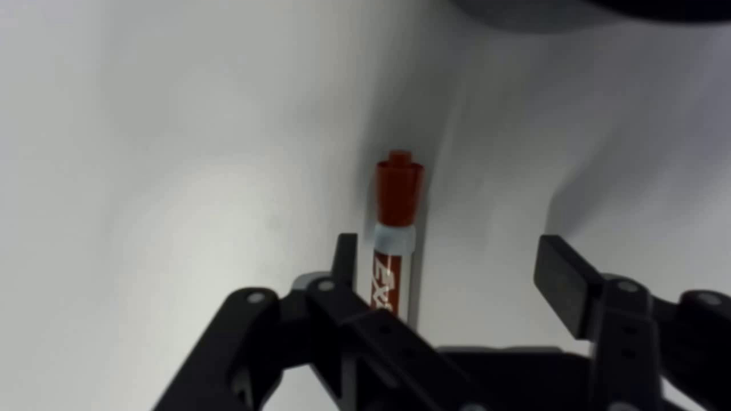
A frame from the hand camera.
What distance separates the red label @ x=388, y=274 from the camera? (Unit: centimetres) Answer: About 17.7 centimetres
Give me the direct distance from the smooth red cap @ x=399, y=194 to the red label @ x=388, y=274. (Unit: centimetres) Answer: About 3.6 centimetres
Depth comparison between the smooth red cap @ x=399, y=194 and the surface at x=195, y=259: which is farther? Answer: The surface at x=195, y=259
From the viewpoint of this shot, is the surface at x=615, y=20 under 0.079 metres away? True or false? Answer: False
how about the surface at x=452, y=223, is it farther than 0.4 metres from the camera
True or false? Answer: False
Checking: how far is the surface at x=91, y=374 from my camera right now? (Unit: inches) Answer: About 8.4 inches
